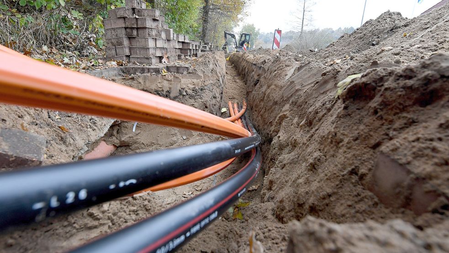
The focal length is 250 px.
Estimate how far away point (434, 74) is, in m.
0.448
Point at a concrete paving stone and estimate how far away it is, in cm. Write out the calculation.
Pixel: (141, 69)
Endpoints: (123, 70), (161, 68)
Span in the image = √((161 − 123)² + (70 − 68)²) = 38 px
True span ≈ 20.0 cm
Distance = focal length × true span / span in the image = 250 × 20.0 / 38 = 131.6 cm
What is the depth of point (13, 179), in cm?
41.4
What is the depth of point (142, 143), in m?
1.175
